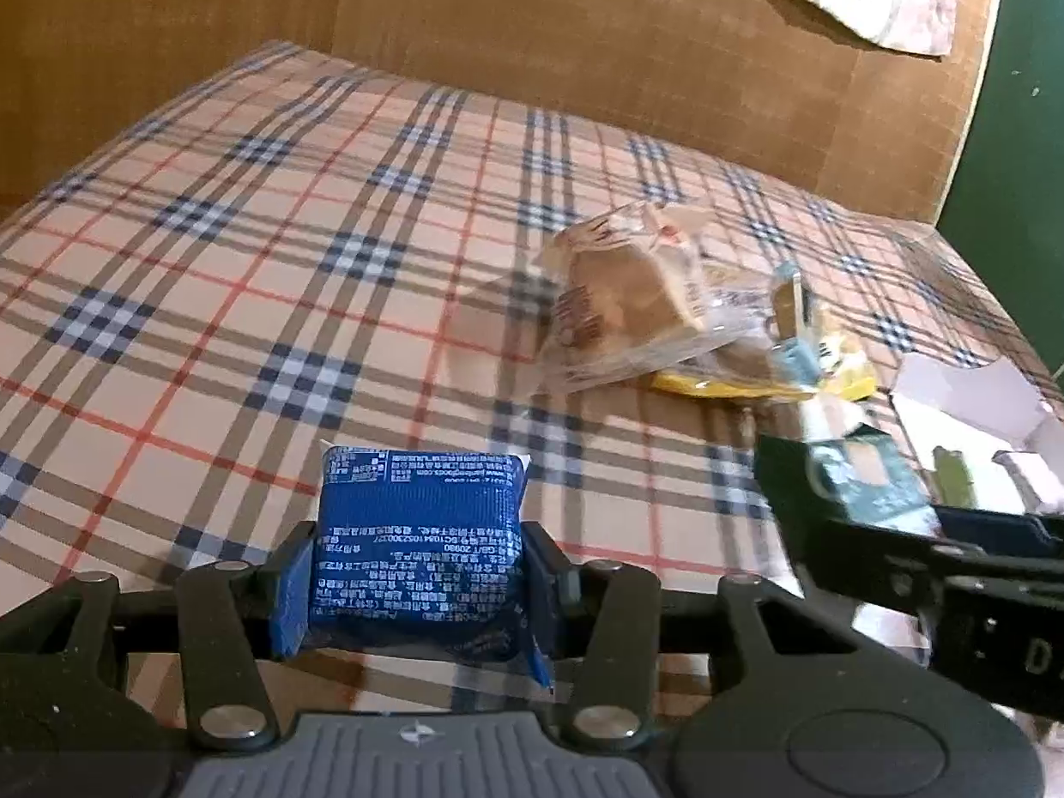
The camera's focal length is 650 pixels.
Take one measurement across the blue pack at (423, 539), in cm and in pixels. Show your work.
Physical size ≈ 4.5 cm
Edges: (411, 656), (433, 451)
Apparent size = sqrt((433 - 411)^2 + (656 - 451)^2) = 206 px
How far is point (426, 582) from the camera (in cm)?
12.7
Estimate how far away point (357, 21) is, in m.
0.727
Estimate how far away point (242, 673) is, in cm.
7.2
